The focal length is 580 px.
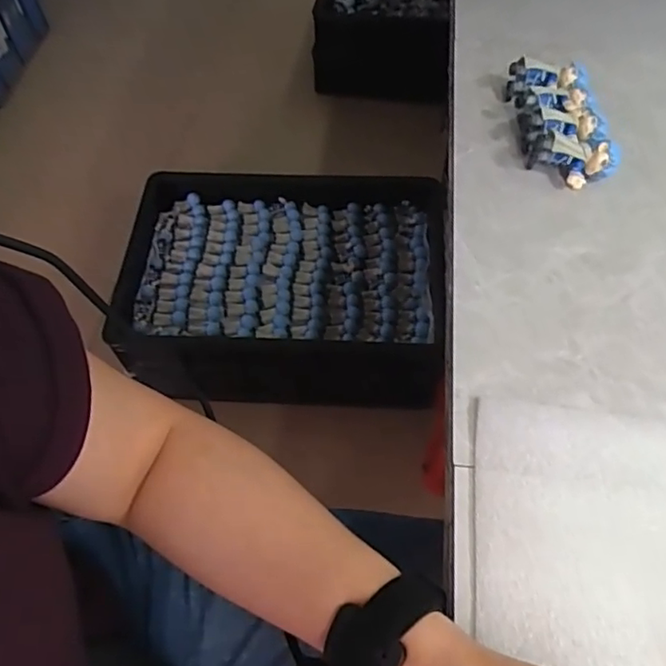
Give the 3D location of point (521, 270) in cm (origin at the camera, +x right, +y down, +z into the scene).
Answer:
(13.0, -4.3, 40.2)

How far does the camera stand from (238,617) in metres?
0.453

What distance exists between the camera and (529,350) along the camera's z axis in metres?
0.367

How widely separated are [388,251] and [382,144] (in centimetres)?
72.1

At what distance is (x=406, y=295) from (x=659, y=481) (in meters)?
0.771

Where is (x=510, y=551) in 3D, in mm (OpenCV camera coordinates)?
(92, 113, 301)

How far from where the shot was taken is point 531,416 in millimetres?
340

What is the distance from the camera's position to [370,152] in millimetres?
1729

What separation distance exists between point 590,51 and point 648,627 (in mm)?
479

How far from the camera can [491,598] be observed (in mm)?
291

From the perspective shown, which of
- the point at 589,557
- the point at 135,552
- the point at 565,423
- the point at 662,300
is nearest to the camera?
the point at 589,557

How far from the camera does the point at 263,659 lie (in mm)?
445

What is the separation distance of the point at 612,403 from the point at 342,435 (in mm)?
798

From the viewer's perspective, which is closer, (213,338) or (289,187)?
(213,338)

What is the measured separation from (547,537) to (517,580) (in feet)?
0.092

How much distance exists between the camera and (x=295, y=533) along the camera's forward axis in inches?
11.61

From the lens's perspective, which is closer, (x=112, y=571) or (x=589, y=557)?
(x=589, y=557)

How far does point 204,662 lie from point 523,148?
467mm

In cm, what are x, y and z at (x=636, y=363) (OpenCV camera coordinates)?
(18.9, 1.9, 36.2)

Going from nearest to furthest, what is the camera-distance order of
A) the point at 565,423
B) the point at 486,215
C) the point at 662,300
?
the point at 565,423, the point at 662,300, the point at 486,215

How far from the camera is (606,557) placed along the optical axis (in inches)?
11.77

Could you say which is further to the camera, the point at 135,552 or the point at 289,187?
the point at 289,187

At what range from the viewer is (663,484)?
0.319 meters
